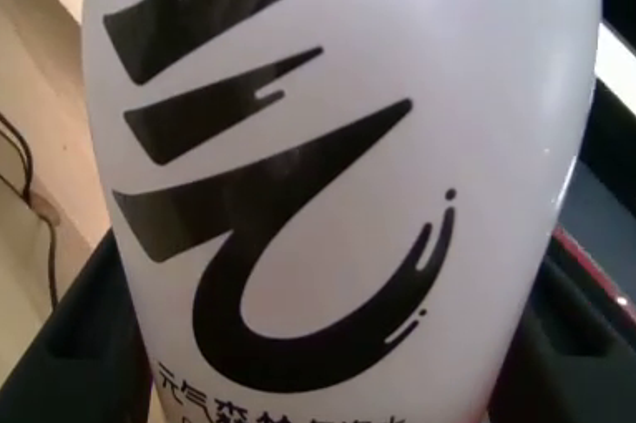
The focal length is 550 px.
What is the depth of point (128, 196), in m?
0.069
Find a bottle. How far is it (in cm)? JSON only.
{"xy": [341, 58], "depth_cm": 5.4}
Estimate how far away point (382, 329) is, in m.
0.068
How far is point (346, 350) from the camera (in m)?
0.069
